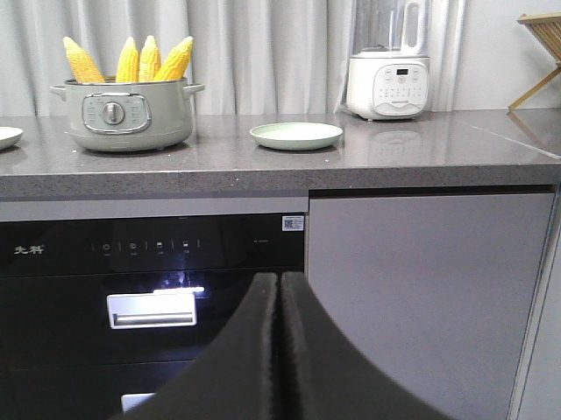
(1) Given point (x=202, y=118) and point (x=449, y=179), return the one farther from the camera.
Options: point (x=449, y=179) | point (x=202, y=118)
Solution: point (x=202, y=118)
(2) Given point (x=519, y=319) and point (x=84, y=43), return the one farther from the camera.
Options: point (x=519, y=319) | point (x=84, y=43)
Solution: point (x=84, y=43)
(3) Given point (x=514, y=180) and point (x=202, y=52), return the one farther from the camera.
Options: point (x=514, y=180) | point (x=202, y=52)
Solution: point (x=202, y=52)
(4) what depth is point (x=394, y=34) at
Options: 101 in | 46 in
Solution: 46 in
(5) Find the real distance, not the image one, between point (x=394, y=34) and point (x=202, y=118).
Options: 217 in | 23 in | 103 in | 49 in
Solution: 23 in
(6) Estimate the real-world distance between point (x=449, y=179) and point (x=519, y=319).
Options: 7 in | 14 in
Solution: 14 in
